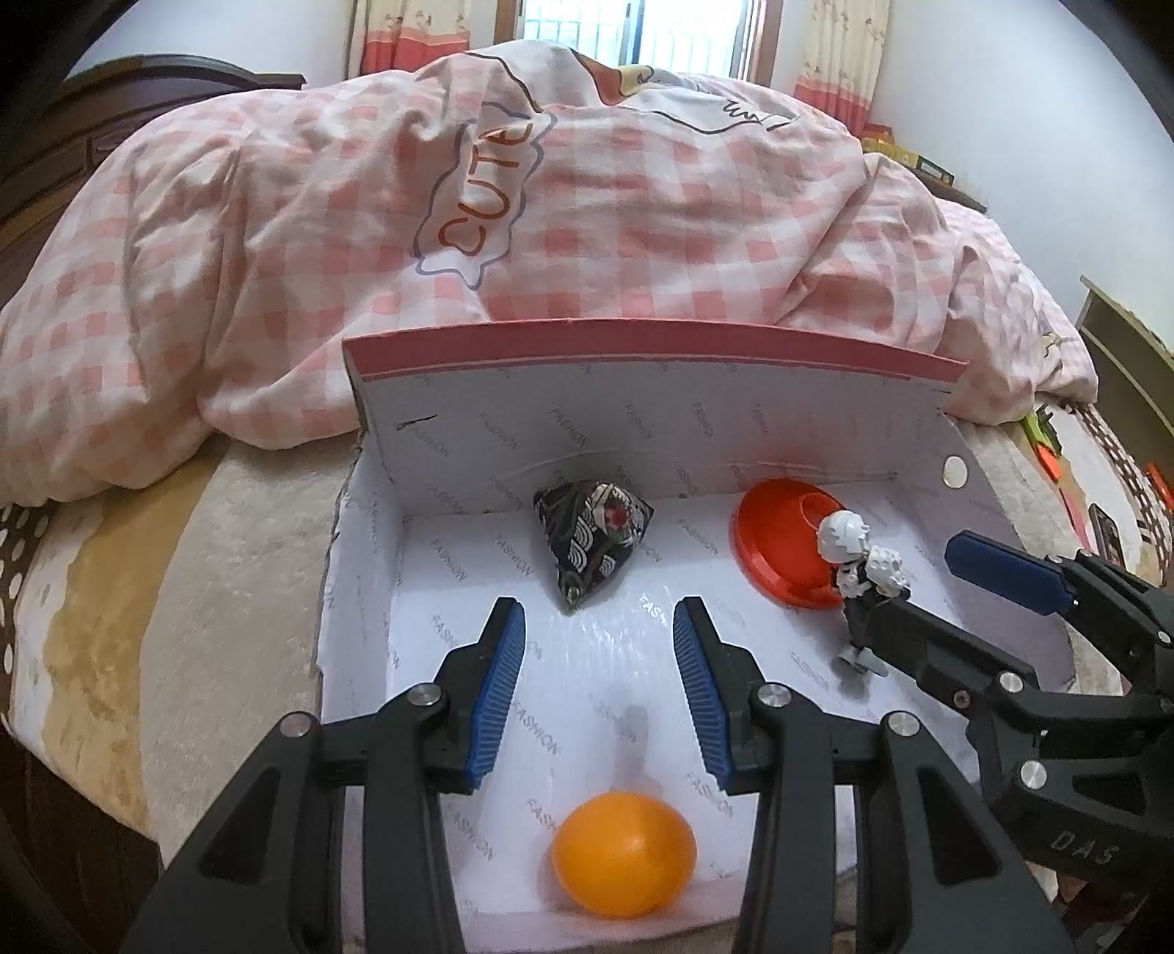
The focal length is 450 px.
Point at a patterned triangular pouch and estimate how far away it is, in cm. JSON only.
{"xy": [591, 543], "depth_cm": 15.7}
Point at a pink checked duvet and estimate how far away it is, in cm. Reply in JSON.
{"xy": [587, 219], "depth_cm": 20.4}
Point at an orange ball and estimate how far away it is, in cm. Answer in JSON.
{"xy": [624, 852], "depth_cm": 8.5}
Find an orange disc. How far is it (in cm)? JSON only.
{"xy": [778, 536], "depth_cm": 18.6}
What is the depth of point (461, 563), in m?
0.18
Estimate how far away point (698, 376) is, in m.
0.16
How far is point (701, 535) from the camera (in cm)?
19.6
